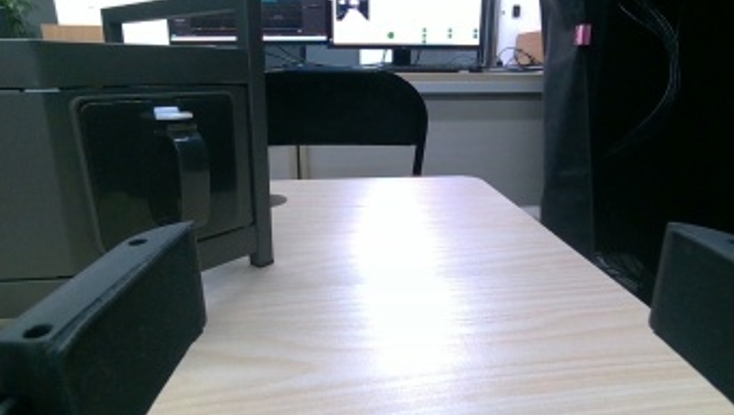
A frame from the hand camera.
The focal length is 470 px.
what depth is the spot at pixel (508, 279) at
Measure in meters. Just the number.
0.189
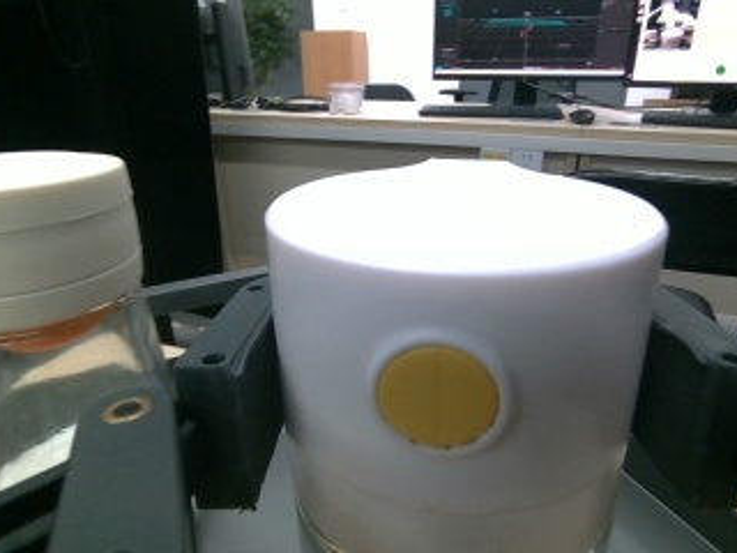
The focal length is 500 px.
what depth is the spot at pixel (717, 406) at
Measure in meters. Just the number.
0.070
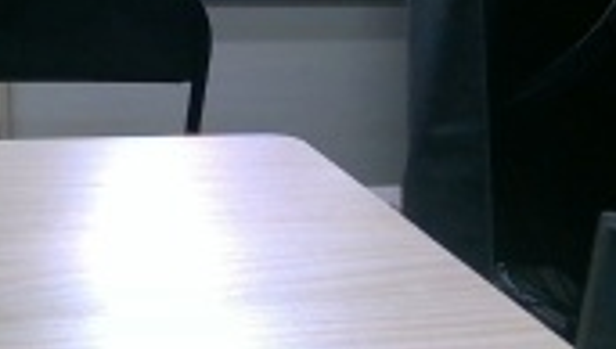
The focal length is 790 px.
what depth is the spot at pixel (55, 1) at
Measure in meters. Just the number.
0.821
